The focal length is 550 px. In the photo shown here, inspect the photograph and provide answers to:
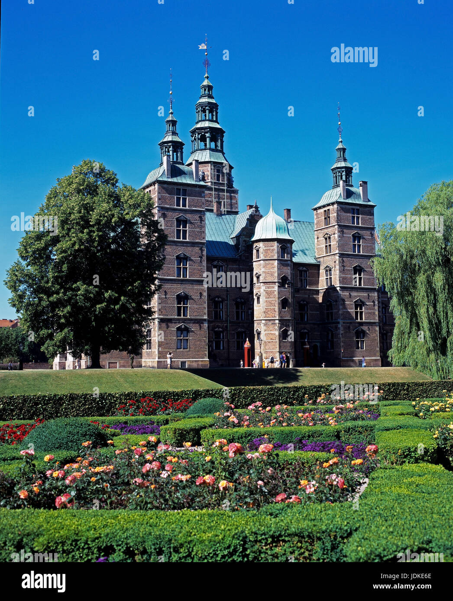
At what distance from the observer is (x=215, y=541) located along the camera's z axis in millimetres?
6910

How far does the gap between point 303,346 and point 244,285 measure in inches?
354

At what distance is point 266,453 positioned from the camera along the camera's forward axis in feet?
36.6

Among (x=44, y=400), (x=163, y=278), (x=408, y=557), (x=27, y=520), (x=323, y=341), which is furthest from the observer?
(x=323, y=341)

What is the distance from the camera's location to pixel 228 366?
55156mm

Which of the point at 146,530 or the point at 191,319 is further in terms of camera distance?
the point at 191,319

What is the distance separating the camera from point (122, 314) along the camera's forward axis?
101ft

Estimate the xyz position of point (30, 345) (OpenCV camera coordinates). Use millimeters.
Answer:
(-26326, 6093, 74062)

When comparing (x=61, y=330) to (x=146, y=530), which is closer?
(x=146, y=530)

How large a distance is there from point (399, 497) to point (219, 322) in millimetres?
47507

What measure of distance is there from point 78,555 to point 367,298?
5412 cm

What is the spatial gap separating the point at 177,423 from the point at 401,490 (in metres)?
8.68

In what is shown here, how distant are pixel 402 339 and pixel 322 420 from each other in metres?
16.9

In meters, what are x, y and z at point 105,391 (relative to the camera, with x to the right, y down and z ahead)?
(-5.44, 4.11, 24.66)

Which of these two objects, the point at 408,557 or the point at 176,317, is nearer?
the point at 408,557

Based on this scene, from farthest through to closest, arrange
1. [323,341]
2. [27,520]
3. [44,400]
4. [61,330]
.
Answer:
[323,341]
[61,330]
[44,400]
[27,520]

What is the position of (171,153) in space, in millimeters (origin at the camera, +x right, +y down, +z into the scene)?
(-5026, -13489, 50469)

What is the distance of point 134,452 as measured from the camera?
11164mm

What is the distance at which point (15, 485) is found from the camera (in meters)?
9.65

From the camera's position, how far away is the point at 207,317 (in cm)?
4925

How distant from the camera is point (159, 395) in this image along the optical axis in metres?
23.8

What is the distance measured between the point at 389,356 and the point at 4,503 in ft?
94.7

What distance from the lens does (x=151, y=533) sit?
705cm
